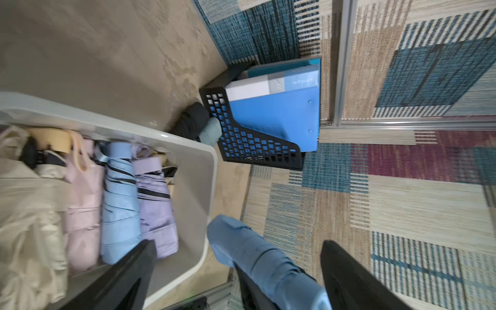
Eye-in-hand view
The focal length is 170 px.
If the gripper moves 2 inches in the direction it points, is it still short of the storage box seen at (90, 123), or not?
Yes
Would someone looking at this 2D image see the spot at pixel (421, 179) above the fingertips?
Yes
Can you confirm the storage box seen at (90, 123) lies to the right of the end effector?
No
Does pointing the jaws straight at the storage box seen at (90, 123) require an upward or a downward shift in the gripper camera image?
Up
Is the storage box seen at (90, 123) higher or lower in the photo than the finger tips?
Higher
